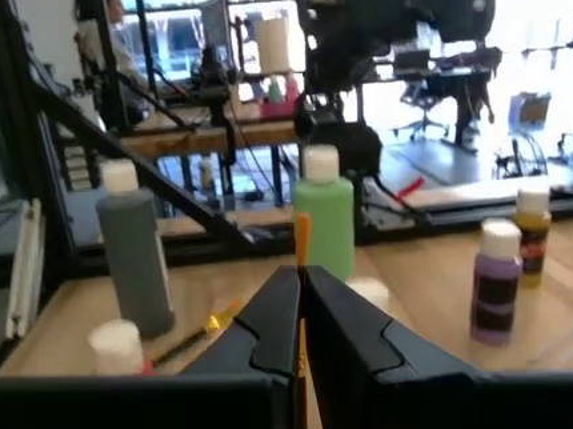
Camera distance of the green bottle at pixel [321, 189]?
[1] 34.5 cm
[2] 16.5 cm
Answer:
1
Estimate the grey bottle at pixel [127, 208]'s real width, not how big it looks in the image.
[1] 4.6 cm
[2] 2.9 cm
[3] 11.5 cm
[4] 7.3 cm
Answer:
1
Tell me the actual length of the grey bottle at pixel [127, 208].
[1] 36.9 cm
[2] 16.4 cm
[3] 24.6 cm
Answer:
2
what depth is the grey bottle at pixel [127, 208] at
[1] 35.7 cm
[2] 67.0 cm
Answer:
1
